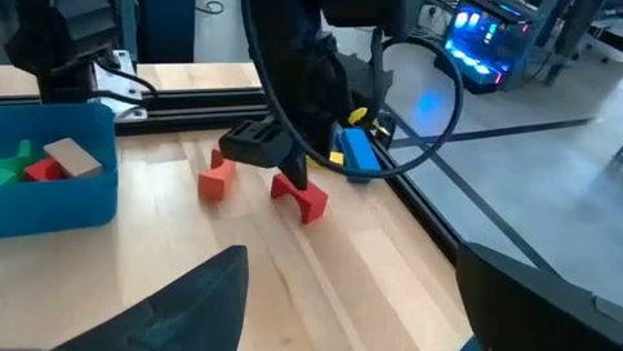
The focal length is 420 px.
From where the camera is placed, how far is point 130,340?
59 mm

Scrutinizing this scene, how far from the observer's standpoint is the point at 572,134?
2.786m

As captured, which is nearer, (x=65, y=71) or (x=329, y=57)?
(x=329, y=57)

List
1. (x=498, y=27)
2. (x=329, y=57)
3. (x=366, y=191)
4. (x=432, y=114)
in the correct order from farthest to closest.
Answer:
(x=498, y=27) > (x=432, y=114) > (x=366, y=191) > (x=329, y=57)

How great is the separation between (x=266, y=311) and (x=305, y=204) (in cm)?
13.1

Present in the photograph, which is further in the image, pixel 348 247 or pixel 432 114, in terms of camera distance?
pixel 432 114

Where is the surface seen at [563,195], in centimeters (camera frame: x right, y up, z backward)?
(132.9, -10.6, -220.1)

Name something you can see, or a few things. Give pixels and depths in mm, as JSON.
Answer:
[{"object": "red block", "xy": [303, 200], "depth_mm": 459}]

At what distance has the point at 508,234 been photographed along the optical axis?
72.75 inches

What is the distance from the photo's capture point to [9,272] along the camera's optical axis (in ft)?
1.143

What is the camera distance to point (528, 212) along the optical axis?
201.4 centimetres

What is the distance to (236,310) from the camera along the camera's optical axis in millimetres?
93

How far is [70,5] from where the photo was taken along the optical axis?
1.316 feet

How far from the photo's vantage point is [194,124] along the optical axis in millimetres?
556

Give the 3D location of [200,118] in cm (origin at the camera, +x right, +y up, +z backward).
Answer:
(-14.7, 7.6, -55.3)

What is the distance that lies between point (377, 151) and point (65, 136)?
378 mm

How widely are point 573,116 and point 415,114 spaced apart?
1.348 metres

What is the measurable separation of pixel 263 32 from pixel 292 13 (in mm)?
29
